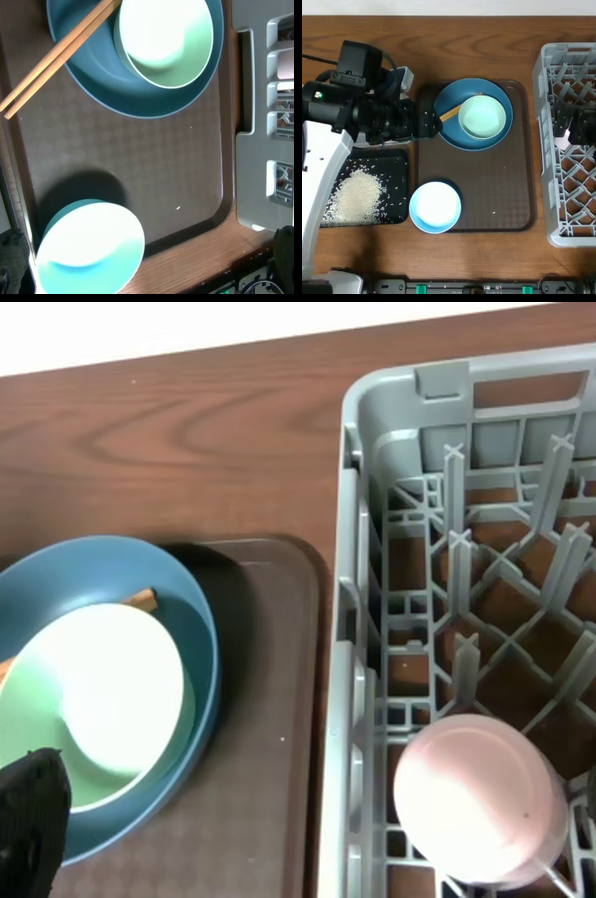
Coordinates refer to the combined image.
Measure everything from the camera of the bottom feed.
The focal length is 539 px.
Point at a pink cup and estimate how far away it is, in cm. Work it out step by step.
Position in the image: (477, 796)
Opposite edges: (426, 856), (537, 750)
Size in the image = √((537 - 426)² + (856 - 750)²) = 153 px
Actual size ≈ 5.7 cm
Depth = focal length × actual size / size in the image = 539 × 5.7 / 153 = 20.1 cm
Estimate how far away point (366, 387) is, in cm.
30.2
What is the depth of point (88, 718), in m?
0.347
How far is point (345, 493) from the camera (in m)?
0.272
